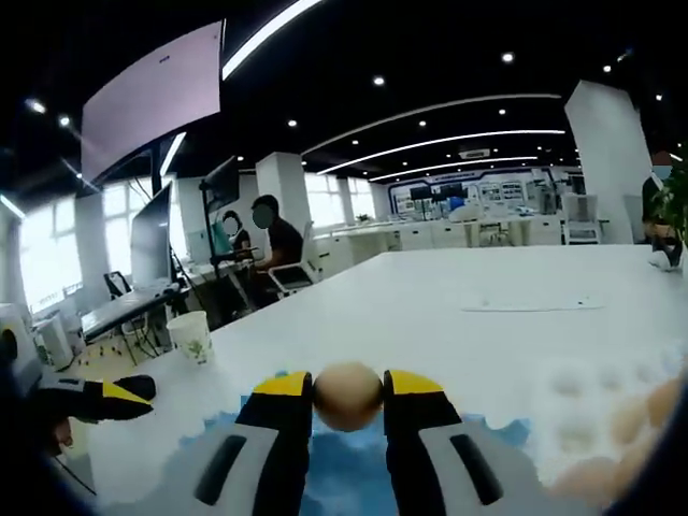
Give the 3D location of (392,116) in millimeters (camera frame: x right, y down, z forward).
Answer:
(805, -2675, 3351)

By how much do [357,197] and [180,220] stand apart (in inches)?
172.78

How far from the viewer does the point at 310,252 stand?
2.096 m

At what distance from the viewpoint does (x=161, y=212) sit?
0.404 metres

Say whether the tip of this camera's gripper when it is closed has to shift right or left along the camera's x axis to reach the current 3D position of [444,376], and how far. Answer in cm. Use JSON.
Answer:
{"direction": "right", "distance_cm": 9.5}

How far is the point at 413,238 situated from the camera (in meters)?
2.643

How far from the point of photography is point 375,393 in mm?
95

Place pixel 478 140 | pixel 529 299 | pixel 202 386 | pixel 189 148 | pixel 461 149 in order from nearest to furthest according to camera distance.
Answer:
pixel 202 386, pixel 529 299, pixel 189 148, pixel 478 140, pixel 461 149

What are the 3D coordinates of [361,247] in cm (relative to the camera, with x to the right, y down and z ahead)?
(21.3, -28.8, 342.3)

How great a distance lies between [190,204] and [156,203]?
14.229 feet

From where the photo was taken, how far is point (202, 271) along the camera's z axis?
5.579 ft

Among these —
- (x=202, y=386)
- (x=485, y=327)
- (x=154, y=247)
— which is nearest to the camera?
(x=202, y=386)

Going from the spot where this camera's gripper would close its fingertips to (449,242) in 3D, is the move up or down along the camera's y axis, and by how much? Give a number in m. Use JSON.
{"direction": "up", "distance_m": 0.335}

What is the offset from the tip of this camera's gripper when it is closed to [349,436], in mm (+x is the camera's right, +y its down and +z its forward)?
(-10, 65, 1)

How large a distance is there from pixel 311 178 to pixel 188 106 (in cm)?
563.9

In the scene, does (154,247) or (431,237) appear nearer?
(154,247)

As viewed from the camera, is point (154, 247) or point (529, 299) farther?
point (154, 247)

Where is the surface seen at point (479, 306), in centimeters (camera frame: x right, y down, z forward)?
(23.6, 7.1, 35.3)

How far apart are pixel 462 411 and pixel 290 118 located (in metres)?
3.748

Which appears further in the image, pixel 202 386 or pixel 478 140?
pixel 478 140

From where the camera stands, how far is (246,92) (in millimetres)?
2092

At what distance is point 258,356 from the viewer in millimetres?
322

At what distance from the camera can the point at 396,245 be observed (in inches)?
157.77

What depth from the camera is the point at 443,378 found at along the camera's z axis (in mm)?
211

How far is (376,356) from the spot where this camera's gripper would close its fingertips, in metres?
0.171

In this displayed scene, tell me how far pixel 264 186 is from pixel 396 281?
169.37 inches

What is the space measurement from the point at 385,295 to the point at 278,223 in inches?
61.14
